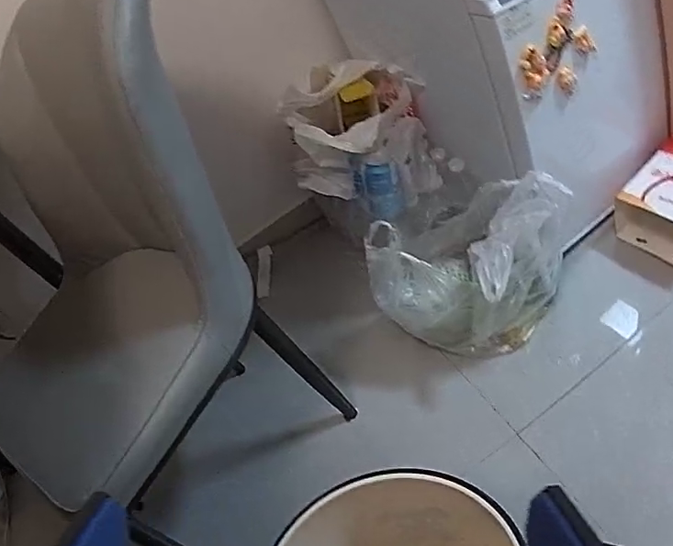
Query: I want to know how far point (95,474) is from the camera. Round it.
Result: Approx. 59 cm
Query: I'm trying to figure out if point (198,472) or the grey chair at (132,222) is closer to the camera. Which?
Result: The grey chair at (132,222)
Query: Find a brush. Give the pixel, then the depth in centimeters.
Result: No brush visible
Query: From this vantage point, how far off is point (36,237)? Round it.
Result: Approx. 110 cm
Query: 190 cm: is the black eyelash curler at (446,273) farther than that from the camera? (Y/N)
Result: Not in this picture
